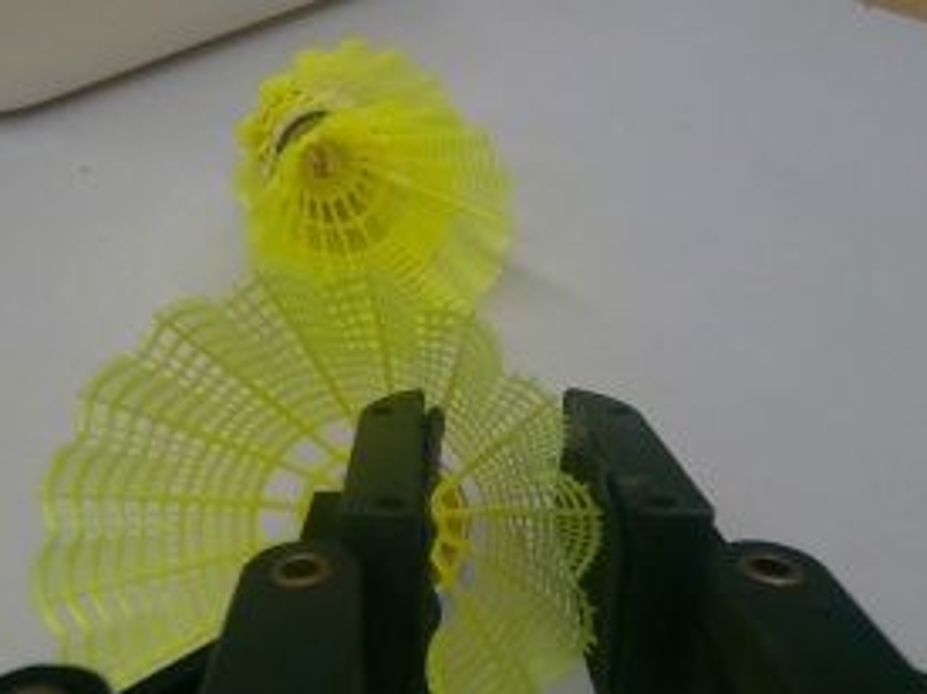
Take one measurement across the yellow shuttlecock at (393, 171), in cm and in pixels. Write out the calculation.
Actual span: about 7.6 cm
Edge pixels: (242, 141), (506, 194)
Span in pixels = sqrt((506 - 242)^2 + (194 - 141)^2) = 269 px
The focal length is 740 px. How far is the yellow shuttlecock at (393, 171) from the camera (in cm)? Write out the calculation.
Distance = focal length * actual span / span in pixels = 740 * 7.6 / 269 = 20.9 cm
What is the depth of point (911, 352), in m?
0.18
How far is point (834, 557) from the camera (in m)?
0.15
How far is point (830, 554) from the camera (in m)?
0.15
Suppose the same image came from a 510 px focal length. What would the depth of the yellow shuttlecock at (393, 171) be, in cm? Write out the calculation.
Distance = focal length * actual span / span in pixels = 510 * 7.6 / 269 = 14.4 cm
